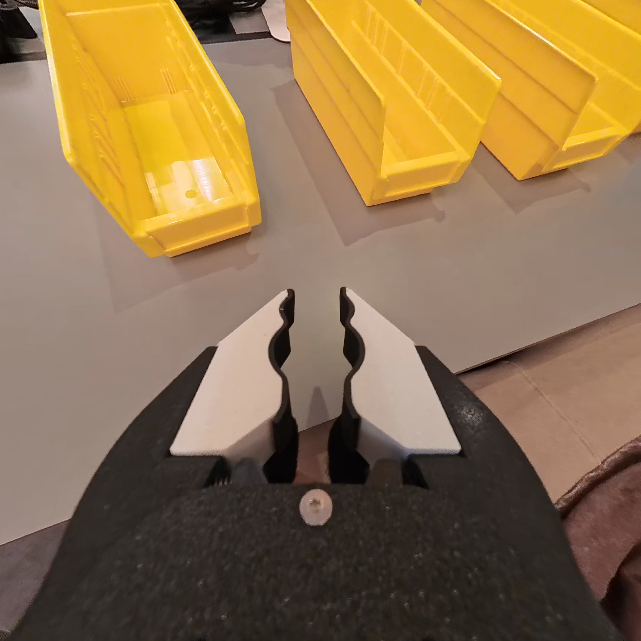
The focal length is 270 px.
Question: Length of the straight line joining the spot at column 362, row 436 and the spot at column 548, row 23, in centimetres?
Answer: 51.5 cm

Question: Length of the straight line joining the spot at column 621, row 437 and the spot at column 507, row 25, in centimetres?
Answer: 40.4 cm

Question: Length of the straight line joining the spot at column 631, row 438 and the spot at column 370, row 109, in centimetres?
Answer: 35.3 cm

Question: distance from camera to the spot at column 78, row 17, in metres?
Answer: 0.275 m

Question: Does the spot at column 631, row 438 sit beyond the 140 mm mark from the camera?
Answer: yes

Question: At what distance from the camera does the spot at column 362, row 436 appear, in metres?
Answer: 0.071 m

